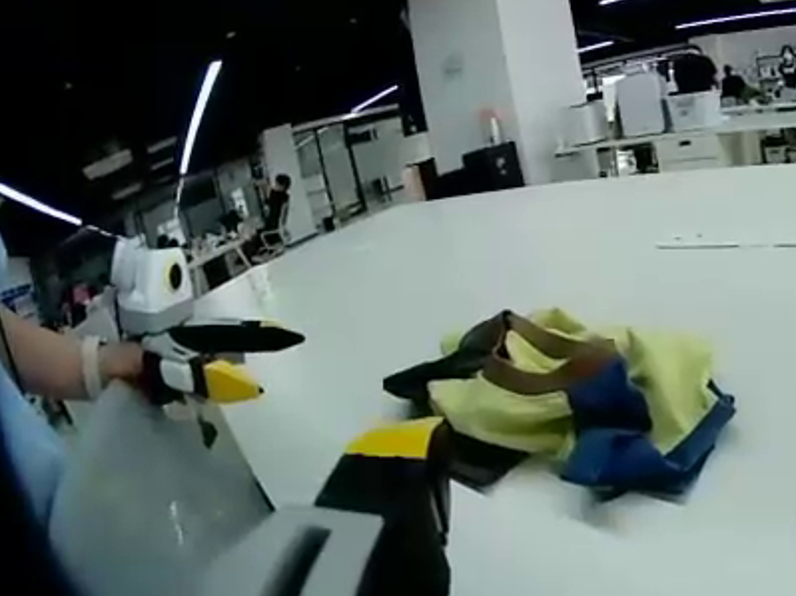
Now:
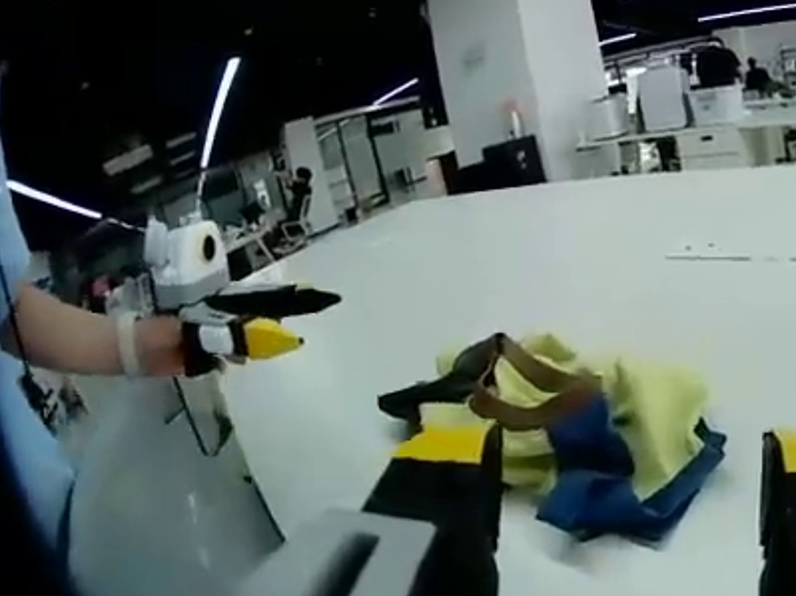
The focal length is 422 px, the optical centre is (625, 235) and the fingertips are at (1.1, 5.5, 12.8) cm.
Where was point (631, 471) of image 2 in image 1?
[649, 427]
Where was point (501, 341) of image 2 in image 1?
[508, 318]
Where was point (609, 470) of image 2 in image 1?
[629, 427]
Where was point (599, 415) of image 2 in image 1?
[616, 375]
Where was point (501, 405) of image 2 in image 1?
[517, 373]
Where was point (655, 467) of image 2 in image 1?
[671, 423]
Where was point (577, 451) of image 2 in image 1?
[596, 410]
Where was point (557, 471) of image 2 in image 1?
[575, 434]
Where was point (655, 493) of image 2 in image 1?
[675, 447]
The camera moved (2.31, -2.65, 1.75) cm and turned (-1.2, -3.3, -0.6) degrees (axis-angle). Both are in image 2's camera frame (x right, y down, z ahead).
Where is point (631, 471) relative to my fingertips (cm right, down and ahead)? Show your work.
In image 1: (649, 427)
Lens distortion: too large to triangulate
Depth by eye ≈ 22.3 cm
Right of the camera ≈ 0.3 cm
Down from the camera ≈ 14.0 cm
From the fingertips = (right, down, depth) - fingertips = (0.3, 14.0, 22.3) - (1.1, 5.5, 12.8) = (-0.8, 8.5, 9.5) cm
Between the fingers? no
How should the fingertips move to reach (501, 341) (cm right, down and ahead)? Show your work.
In image 1: (508, 318)
Lens distortion: too large to triangulate
Depth by eye ≈ 33.5 cm
Right of the camera ≈ -10.4 cm
Down from the camera ≈ 8.9 cm
From the fingertips = (right, down, depth) - fingertips = (-10.4, 8.9, 33.5) - (1.1, 5.5, 12.8) = (-11.5, 3.4, 20.7) cm
Between the fingers? no
